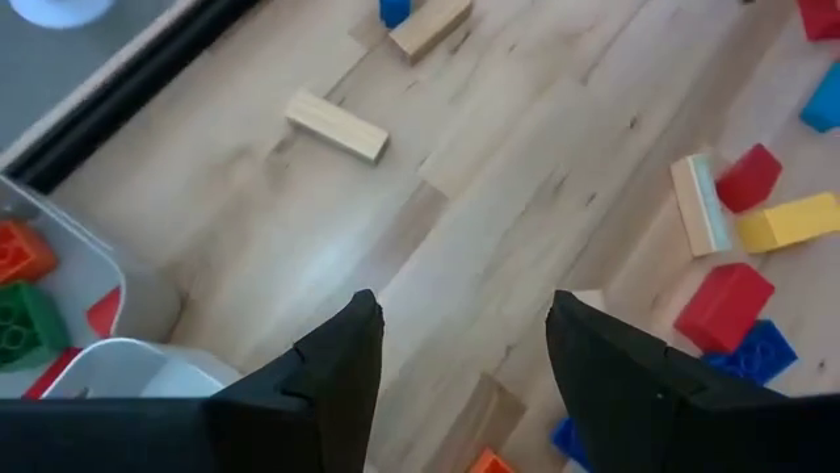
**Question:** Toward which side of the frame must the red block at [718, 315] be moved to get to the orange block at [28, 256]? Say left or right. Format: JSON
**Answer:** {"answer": "left"}

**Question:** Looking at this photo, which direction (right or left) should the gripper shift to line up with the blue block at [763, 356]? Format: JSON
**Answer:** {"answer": "right"}

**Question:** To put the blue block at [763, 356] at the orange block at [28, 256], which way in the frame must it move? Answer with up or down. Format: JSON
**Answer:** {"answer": "up"}

